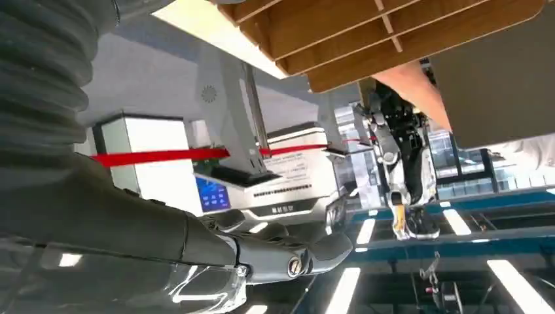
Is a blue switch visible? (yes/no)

No.

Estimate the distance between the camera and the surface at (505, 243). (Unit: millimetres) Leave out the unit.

3662

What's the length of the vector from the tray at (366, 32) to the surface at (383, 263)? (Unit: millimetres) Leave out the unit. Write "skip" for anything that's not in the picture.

4620

